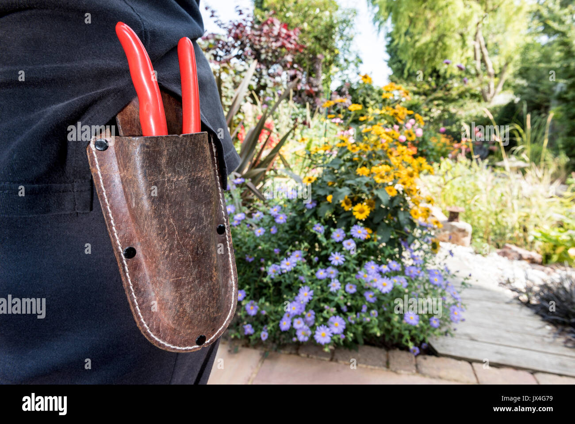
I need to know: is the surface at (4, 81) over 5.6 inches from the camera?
yep
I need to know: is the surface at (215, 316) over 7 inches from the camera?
yep
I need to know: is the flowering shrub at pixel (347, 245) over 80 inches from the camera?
nope
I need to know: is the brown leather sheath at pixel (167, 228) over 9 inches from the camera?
yep
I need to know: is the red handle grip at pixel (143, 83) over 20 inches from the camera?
nope
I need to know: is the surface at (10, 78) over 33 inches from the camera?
nope
